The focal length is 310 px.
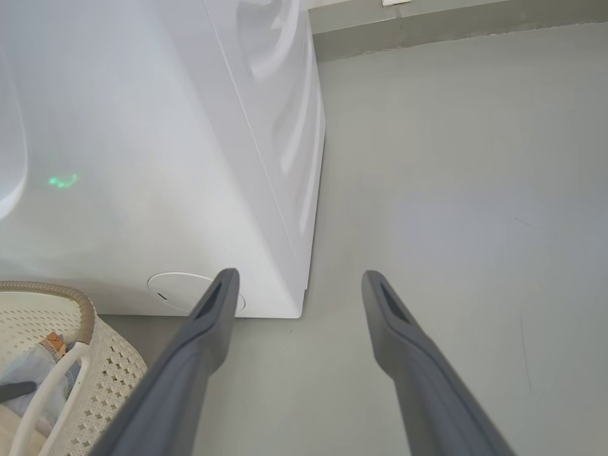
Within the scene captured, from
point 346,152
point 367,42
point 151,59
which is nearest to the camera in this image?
point 151,59

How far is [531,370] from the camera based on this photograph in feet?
0.944

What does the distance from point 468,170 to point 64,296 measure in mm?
538

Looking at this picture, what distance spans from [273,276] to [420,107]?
0.494 m

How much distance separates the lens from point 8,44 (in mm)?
131

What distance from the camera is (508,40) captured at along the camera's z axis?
0.693m

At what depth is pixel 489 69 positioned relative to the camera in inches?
24.99

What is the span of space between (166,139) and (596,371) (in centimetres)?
39.8

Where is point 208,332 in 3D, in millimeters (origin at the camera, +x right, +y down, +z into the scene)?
(-22, 24, 70)

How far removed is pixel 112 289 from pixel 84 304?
4.2cm

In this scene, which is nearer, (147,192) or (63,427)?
(147,192)

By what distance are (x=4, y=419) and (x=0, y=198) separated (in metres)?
0.208

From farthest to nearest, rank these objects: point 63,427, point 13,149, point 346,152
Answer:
point 346,152 → point 63,427 → point 13,149

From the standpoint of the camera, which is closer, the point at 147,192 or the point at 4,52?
the point at 4,52

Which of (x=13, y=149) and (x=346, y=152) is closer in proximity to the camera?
(x=13, y=149)

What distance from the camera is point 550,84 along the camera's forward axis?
22.13 inches

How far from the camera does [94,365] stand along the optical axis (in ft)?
0.891

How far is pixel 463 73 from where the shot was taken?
0.645 metres

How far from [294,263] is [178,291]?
0.123 m

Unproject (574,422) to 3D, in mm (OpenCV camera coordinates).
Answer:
(227, 163, 255)

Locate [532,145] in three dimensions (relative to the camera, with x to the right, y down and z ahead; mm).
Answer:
(346, -125, 474)

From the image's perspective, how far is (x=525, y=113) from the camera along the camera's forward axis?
525mm

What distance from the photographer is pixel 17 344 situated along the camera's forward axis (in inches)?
15.79
